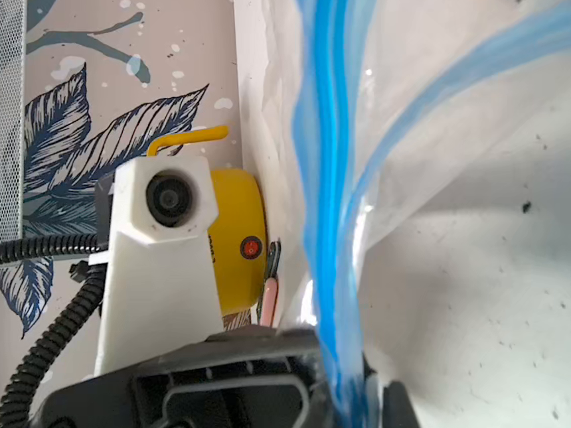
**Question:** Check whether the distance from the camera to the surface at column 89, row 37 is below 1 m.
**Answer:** yes

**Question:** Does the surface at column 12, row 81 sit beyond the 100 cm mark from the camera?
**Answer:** no

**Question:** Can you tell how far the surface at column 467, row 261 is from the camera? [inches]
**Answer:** Close to 6.5 in.

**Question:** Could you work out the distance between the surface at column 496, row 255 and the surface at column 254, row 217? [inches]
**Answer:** About 14.6 in apart.

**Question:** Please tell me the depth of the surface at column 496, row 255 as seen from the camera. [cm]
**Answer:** I'd estimate 14.9 cm.

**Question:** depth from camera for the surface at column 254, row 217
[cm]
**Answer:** It's 50.4 cm away.

